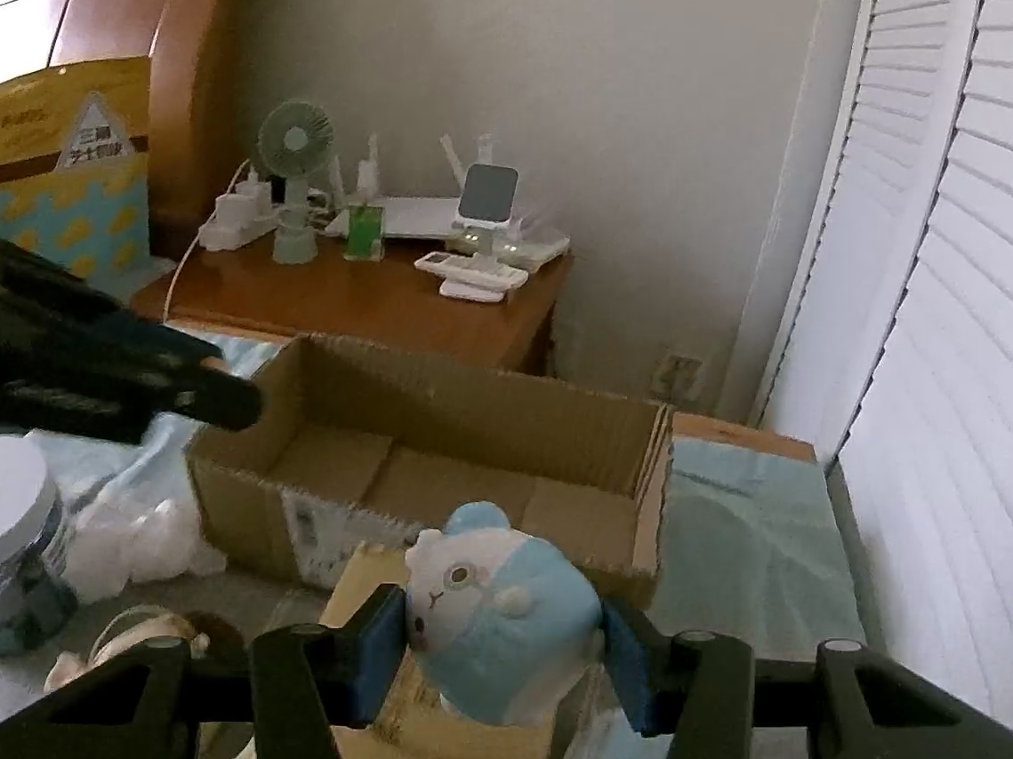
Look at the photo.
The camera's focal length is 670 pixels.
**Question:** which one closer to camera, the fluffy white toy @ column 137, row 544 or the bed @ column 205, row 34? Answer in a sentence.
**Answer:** In this photo, of the fluffy white toy @ column 137, row 544 and the bed @ column 205, row 34, the one closer to the camera is the fluffy white toy.

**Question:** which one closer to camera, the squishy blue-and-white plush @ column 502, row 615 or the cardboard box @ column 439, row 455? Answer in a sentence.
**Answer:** In this photo, of the squishy blue-and-white plush @ column 502, row 615 and the cardboard box @ column 439, row 455, the one closer to the camera is the squishy blue-and-white plush.

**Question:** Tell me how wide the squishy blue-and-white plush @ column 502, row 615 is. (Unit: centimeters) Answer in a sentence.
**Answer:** Width-wise, the squishy blue-and-white plush @ column 502, row 615 comes in at 4.8 cm.

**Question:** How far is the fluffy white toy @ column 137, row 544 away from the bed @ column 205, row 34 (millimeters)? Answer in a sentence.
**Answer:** The real-world distance between the fluffy white toy @ column 137, row 544 and the bed @ column 205, row 34 is approximately 774 mm.

